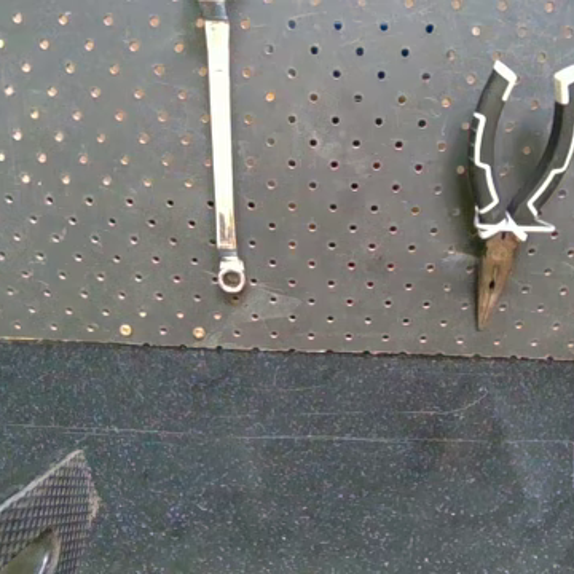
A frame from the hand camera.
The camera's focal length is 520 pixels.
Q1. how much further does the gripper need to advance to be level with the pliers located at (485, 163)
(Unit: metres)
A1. 0.229 metres

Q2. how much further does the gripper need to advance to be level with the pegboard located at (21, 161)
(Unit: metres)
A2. 0.239 metres

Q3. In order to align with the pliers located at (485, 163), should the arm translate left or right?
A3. right

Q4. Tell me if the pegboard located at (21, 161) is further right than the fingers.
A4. no

